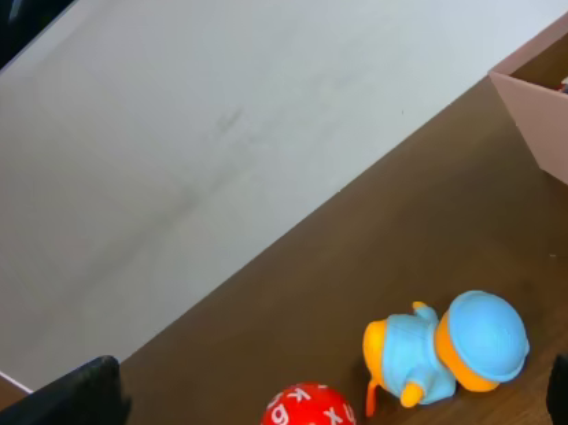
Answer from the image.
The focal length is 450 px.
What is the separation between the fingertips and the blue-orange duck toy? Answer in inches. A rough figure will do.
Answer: 8
